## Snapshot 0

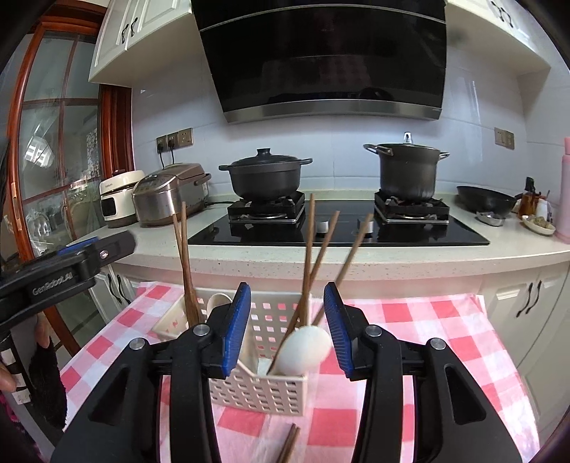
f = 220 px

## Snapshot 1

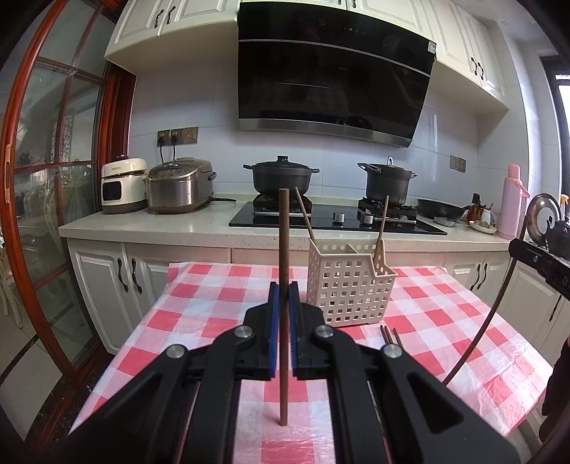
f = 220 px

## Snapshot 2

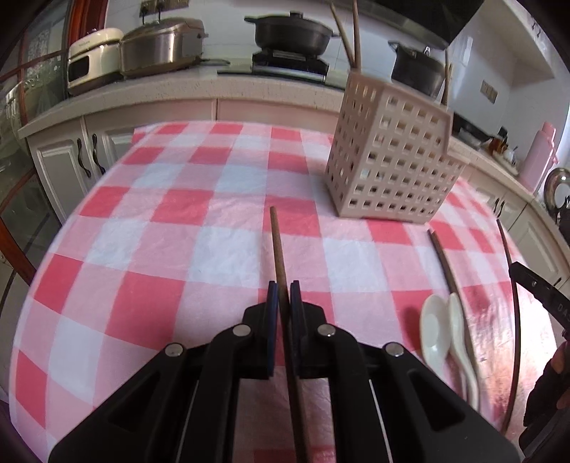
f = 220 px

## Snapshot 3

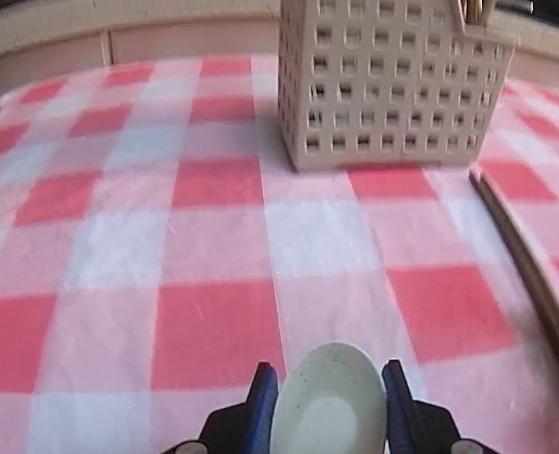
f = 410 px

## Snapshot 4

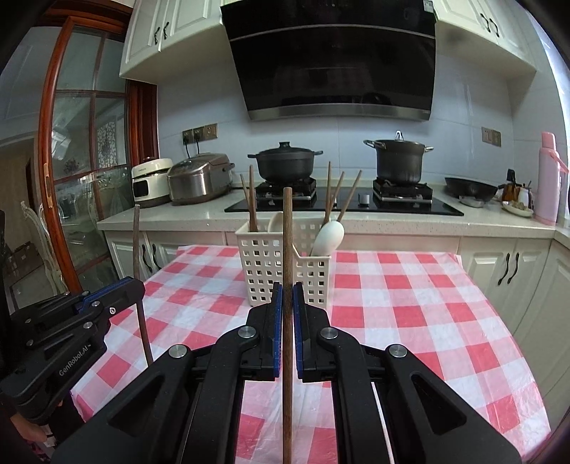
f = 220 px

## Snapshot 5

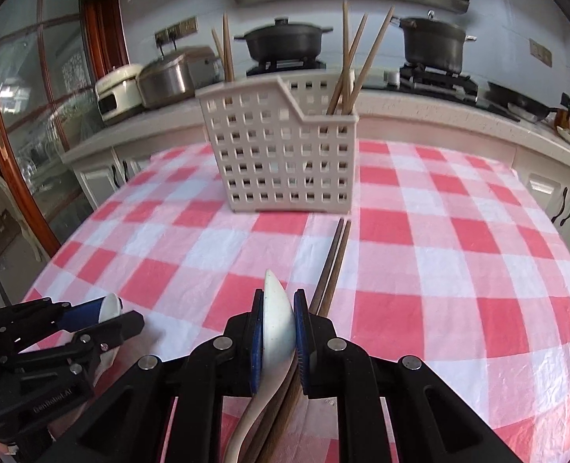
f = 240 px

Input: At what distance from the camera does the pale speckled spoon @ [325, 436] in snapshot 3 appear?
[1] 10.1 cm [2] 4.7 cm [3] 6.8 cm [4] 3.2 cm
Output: 1
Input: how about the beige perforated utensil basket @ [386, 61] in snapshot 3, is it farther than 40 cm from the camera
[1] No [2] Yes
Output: 1
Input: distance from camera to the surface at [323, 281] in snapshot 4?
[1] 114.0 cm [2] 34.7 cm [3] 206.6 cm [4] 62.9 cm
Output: 2
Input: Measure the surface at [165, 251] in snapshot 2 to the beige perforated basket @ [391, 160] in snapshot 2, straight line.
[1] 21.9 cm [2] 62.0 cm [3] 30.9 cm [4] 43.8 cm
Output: 1
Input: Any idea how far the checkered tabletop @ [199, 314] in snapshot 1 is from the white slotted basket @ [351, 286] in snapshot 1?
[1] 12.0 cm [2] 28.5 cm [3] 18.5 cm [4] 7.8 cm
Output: 2
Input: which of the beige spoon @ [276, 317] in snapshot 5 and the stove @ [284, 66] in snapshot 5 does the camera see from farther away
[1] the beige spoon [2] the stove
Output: 2
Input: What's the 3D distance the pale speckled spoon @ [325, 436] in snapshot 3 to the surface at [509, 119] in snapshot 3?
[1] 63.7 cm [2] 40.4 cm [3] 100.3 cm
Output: 2
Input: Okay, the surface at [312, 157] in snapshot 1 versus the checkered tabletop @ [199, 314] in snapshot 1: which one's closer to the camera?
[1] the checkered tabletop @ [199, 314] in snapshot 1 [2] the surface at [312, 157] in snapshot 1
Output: 1
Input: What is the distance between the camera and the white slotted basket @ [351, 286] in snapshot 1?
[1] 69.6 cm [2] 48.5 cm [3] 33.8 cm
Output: 3
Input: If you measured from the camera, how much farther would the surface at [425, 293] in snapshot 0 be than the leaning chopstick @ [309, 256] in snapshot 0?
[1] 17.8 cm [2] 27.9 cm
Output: 1
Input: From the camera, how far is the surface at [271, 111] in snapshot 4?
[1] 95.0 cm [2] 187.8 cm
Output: 1
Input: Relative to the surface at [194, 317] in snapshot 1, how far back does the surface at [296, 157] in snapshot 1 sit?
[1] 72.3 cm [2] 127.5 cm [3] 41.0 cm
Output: 1
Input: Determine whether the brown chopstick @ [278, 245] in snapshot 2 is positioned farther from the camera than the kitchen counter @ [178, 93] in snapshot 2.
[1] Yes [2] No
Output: 2
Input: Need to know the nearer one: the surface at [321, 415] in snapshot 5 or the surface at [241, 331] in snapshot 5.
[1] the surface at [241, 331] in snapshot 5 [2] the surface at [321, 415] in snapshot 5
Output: 1
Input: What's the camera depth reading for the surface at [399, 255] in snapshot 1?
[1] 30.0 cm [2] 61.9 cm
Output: 2
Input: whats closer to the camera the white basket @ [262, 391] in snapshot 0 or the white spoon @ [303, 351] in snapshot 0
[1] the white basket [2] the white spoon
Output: 2
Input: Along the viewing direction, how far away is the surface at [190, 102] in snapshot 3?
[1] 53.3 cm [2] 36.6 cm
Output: 2
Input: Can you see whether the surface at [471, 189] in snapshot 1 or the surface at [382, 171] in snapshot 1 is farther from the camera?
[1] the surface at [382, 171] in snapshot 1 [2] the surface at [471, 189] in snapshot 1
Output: 2
